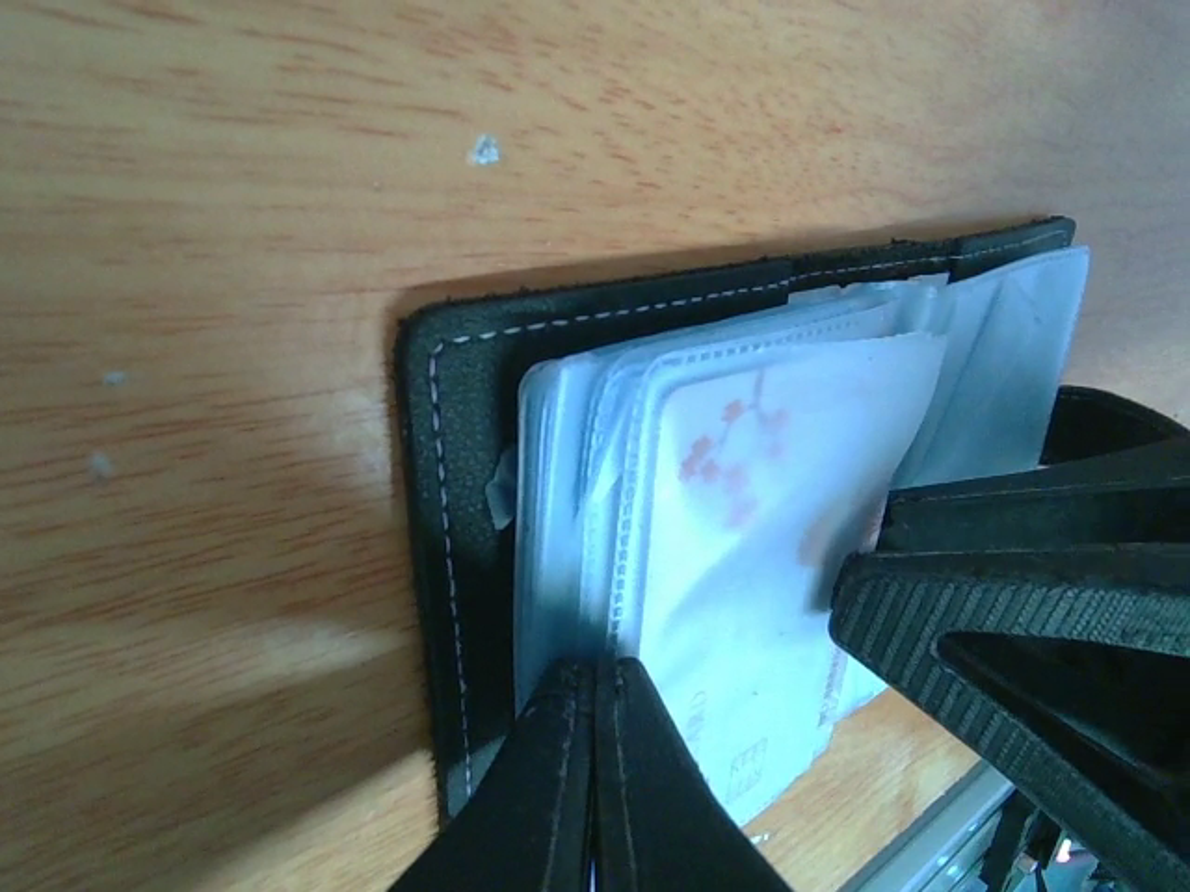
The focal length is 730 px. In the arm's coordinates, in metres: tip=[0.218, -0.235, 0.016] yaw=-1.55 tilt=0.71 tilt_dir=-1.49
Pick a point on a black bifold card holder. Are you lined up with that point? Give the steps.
Black bifold card holder: at (465, 354)
Spot straight below the gripper: (548, 659)
Error right in the image ≈ -0.012 m
Error up in the image ≈ 0.048 m
Image right, in the arm's axes = (cos(yaw), sin(yaw)) = (cos(-1.55), sin(-1.55)) = (0.021, -1.000)
Image up, in the arm's axes = (-sin(yaw), cos(yaw)) = (1.000, 0.021)
Move = error right · image right + error up · image up = -0.012 · (0.021, -1.000) + 0.048 · (1.000, 0.021) = (0.048, 0.013) m
New position = tip + move = (0.218, -0.235) + (0.048, 0.013) = (0.266, -0.222) m
Distance to move = √(0.048² + 0.013²) = 0.050 m
Lined up (within 0.02 m)? 0.050 ≥ 0.02, so no
